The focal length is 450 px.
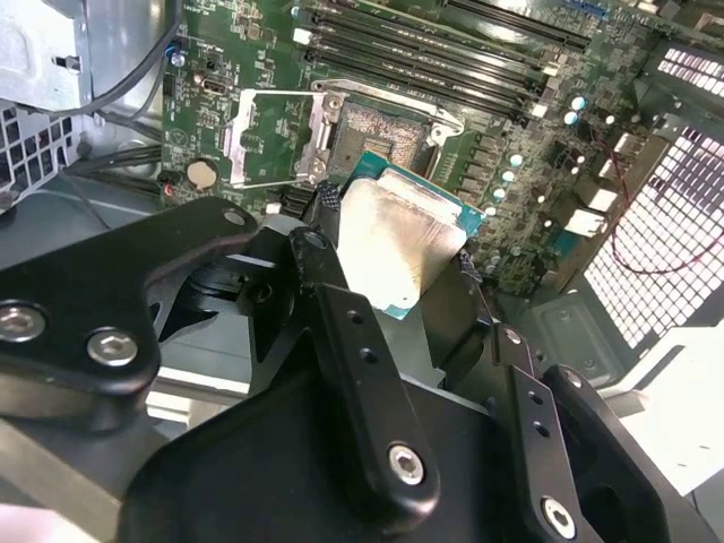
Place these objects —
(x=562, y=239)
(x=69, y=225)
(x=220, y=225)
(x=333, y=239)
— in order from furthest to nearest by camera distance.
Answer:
(x=562, y=239) → (x=69, y=225) → (x=333, y=239) → (x=220, y=225)

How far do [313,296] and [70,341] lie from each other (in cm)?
4.2

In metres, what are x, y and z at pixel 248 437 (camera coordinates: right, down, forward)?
(-0.016, 0.024, 0.063)

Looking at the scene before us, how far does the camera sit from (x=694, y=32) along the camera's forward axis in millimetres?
199

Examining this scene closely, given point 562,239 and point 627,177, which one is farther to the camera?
point 562,239

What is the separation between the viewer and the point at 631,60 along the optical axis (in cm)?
27.0

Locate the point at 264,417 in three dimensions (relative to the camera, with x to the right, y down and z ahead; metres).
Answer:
(-0.014, 0.022, 0.067)

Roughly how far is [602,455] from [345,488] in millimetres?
64

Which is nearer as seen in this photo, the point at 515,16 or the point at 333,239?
the point at 333,239

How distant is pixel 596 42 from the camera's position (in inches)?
10.43

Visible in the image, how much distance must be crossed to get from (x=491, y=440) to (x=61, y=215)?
32.7cm

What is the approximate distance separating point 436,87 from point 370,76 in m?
0.042

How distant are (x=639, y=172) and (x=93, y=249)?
309 mm

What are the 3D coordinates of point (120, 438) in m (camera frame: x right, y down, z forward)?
(-0.033, 0.023, 0.061)

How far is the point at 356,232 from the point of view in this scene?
14.0cm

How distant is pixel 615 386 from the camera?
244mm

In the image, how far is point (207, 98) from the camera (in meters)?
0.289

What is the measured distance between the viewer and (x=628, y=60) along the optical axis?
270mm

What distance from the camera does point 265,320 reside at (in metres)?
0.108

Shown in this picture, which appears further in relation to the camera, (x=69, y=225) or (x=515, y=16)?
(x=69, y=225)

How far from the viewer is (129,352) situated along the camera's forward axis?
6.3 cm

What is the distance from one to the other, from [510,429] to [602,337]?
23.4 centimetres

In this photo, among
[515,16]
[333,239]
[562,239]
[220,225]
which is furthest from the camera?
[562,239]
